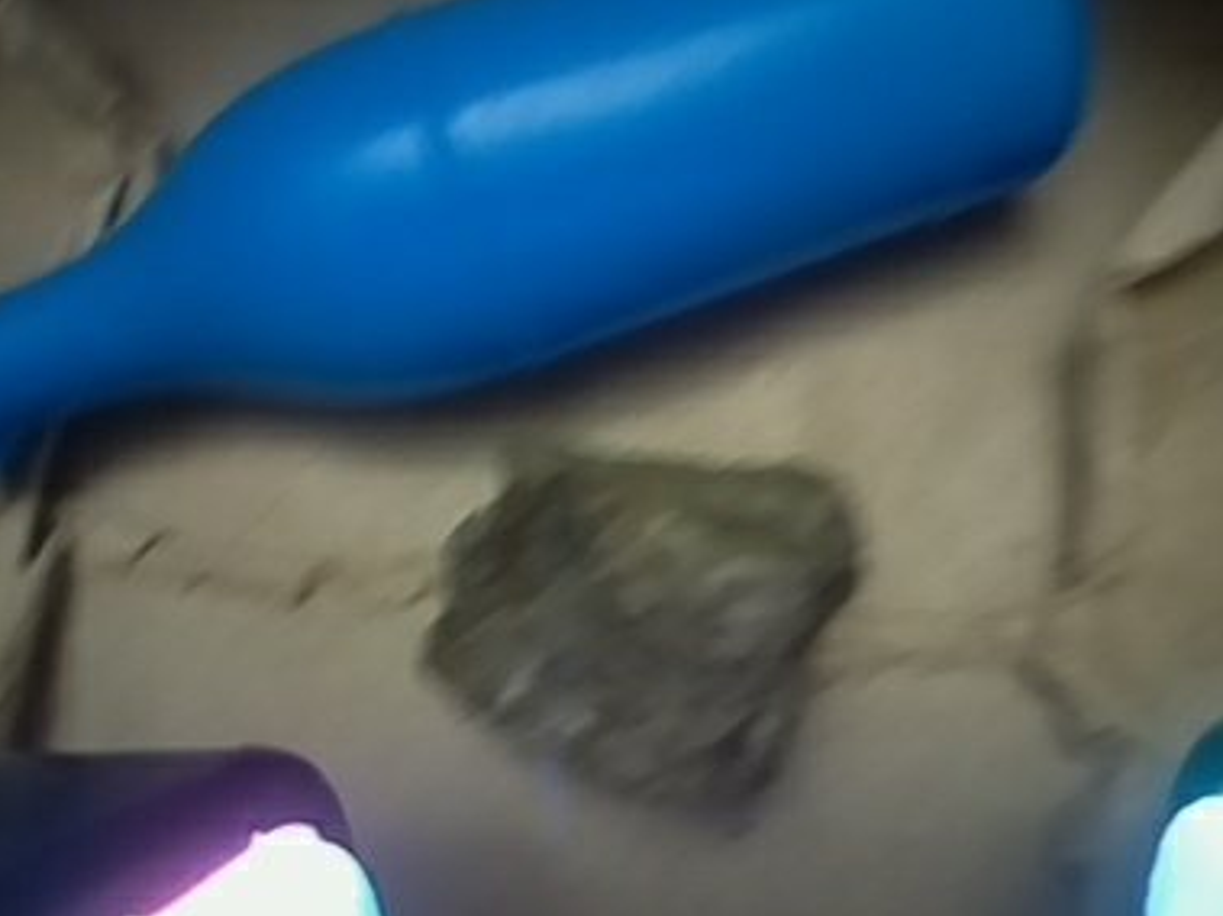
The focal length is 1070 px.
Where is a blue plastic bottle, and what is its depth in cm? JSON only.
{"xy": [595, 143], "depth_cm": 8.7}
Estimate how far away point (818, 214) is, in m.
0.094
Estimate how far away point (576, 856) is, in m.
0.105
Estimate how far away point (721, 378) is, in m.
0.112
